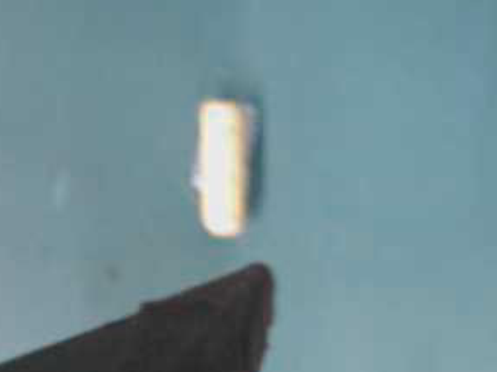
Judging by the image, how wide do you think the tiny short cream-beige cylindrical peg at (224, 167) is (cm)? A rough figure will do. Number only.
1

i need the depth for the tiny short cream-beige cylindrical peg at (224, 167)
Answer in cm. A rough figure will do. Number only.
22

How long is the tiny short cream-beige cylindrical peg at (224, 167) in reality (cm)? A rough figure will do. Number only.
3

